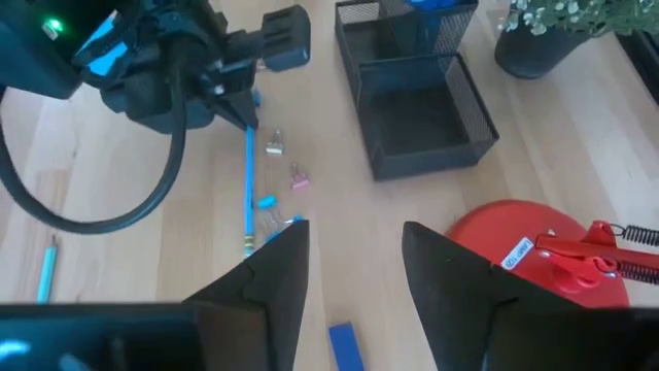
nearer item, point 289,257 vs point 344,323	point 289,257
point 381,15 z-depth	38.6 cm
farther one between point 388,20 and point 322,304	point 388,20
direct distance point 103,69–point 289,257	20.2 cm
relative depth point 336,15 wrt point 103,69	17.9 cm
